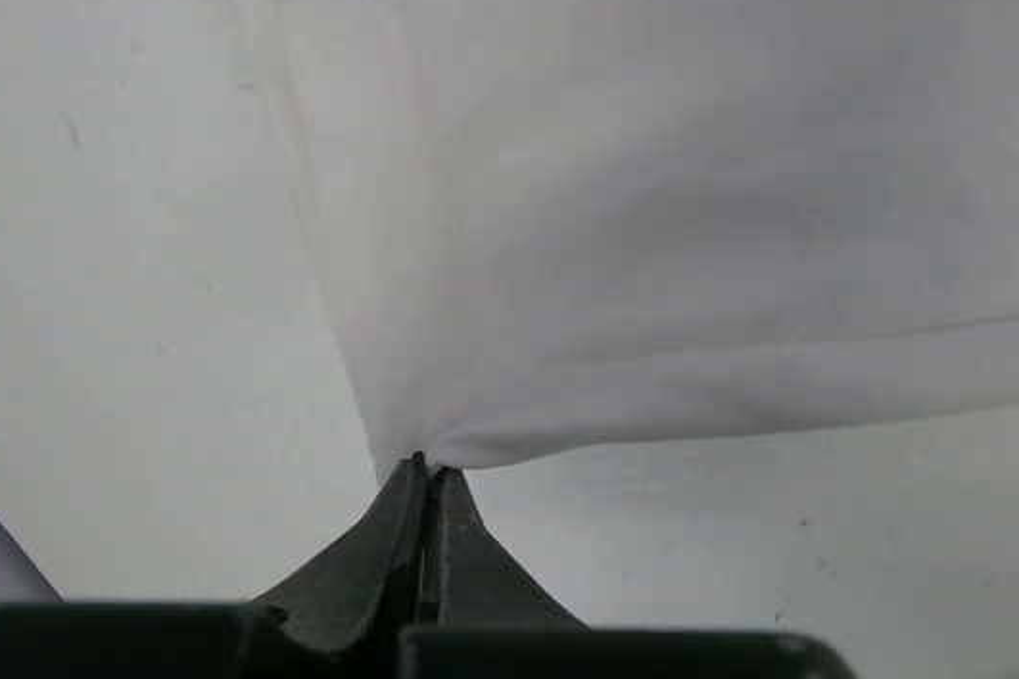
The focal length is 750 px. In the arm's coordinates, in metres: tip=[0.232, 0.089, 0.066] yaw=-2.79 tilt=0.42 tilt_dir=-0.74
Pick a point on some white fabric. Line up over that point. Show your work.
White fabric: at (645, 181)
Spot straight below the gripper: (490, 354)
Gap right in the image ≈ 0.035 m
Gap up in the image ≈ 0.048 m
Image right, in the arm's axes = (cos(yaw), sin(yaw)) = (cos(-2.79), sin(-2.79)) = (-0.939, -0.344)
Image up, in the arm's axes = (-sin(yaw), cos(yaw)) = (0.344, -0.939)
Move = gap right × image right + gap up × image up = 0.035 × (-0.939, -0.344) + 0.048 × (0.344, -0.939) = (-0.016, -0.057) m
Goal = tip + move = (0.232, 0.089) + (-0.016, -0.057) = (0.216, 0.032) m
Length of the move = √((-0.016)² + (-0.057)²) = 0.059 m
Lined up to begin with (within 0.02 m)? 0.059 ≥ 0.02, so no
